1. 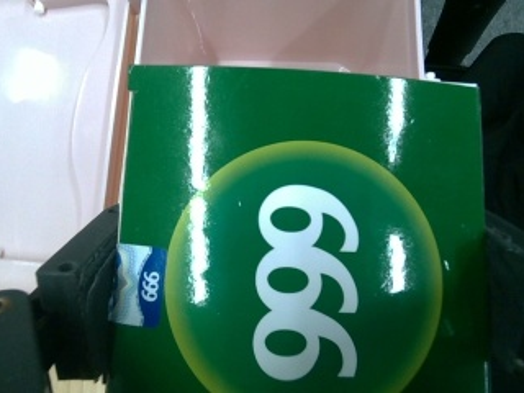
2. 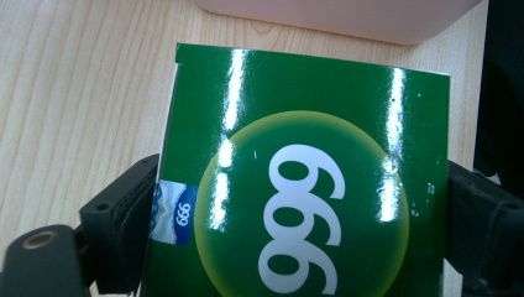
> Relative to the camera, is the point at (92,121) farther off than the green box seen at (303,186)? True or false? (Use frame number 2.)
true
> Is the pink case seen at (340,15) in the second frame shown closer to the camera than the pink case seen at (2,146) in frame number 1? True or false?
true
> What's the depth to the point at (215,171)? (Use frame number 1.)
7.5 centimetres
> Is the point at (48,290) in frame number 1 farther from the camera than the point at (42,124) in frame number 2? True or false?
false
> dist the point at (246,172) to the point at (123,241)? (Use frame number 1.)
3.0 centimetres
